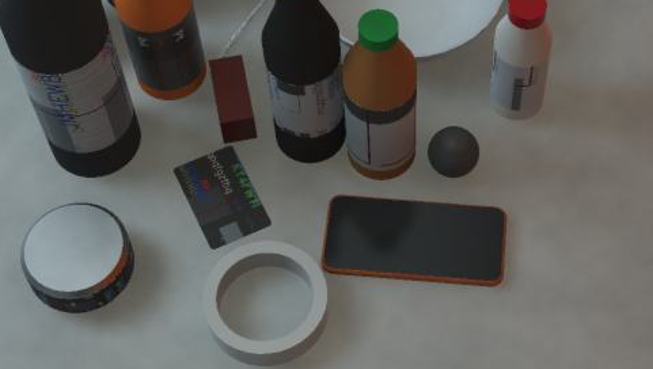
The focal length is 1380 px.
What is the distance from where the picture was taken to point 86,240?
1.096 meters

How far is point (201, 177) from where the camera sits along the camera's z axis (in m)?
1.160

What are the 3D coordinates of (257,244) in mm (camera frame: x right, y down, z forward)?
(-55, 48, 1099)

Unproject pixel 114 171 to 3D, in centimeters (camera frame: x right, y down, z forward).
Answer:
(-17.7, -1.1, 116.7)

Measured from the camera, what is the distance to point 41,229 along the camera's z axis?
110.3cm

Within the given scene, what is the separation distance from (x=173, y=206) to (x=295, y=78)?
170 mm

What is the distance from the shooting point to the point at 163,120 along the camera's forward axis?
119.2 centimetres

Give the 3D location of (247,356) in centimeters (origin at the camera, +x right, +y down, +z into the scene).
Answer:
(-6.0, 13.1, 105.9)

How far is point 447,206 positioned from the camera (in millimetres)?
1126

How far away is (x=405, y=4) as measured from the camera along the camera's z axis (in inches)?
48.73

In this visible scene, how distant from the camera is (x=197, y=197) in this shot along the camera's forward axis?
115.1cm

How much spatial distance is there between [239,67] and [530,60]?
0.249 metres

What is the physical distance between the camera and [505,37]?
1.095 metres

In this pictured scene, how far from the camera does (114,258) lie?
108.7 cm
